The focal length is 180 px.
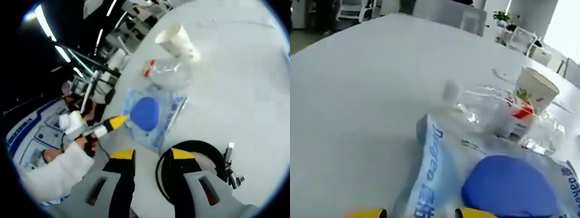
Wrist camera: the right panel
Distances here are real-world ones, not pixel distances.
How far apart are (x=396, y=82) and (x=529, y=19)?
18.404 ft

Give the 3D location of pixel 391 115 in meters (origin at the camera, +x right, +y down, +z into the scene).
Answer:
(-0.050, 0.007, 0.204)

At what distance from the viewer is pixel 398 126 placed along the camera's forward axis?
0.194 meters

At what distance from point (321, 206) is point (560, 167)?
0.837 ft

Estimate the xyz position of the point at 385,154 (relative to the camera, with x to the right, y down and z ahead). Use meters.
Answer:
(-0.046, 0.042, 0.158)

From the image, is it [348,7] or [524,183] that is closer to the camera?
[524,183]

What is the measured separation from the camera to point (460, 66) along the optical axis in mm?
403

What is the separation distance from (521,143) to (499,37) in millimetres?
3360

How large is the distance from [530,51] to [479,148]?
349.0cm

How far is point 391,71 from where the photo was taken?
297 mm

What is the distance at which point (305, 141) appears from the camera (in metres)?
0.139

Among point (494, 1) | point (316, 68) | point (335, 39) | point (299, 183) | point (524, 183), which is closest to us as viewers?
point (299, 183)

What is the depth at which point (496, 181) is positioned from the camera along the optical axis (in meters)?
0.148

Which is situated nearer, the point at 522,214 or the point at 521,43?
the point at 522,214

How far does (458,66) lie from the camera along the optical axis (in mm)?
400

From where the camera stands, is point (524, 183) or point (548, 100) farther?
point (548, 100)

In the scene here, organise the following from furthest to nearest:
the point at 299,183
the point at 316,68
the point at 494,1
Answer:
1. the point at 494,1
2. the point at 316,68
3. the point at 299,183

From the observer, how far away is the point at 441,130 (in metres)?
0.177

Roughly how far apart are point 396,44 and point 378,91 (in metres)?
0.230

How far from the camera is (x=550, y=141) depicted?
20.1 cm

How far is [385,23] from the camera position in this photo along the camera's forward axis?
0.617m

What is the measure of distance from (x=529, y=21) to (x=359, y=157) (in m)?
5.695

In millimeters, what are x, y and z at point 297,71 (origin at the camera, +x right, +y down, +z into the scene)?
(-225, -70, 231)
